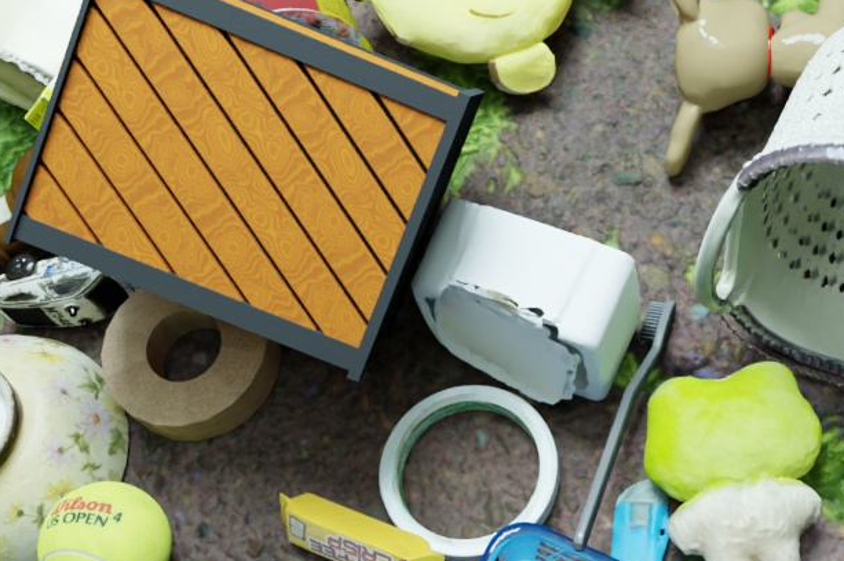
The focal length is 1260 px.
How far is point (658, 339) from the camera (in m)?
0.64
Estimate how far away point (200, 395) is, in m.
0.69
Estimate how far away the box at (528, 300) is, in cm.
65.1
